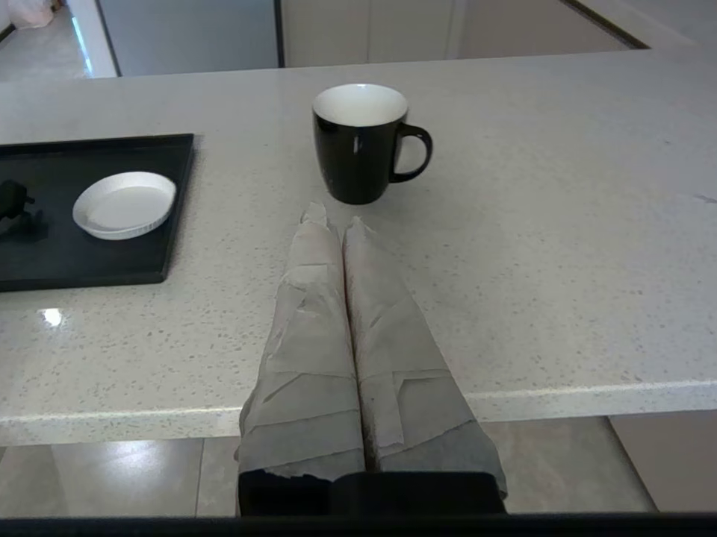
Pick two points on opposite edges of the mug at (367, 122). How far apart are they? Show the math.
True span ≈ 11.2 cm
Endpoints: (358, 83), (385, 191)
Apparent span = sqrt((385 - 358)^2 + (191 - 83)^2) = 111 px
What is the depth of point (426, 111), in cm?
62.0
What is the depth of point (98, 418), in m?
0.333
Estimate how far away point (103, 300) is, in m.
0.405
